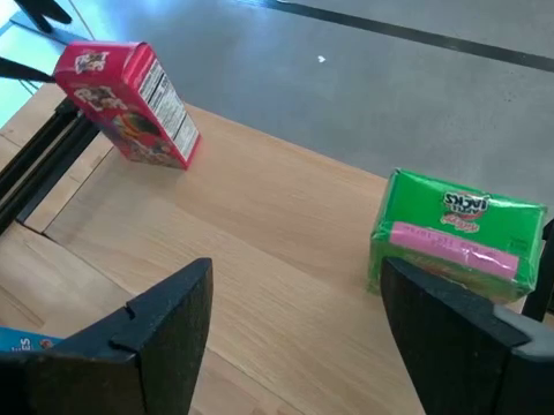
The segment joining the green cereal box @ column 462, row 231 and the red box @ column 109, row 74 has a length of 25.4cm.
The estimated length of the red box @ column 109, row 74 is 13.2cm.
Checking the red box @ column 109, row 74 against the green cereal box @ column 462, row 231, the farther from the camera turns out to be the red box.
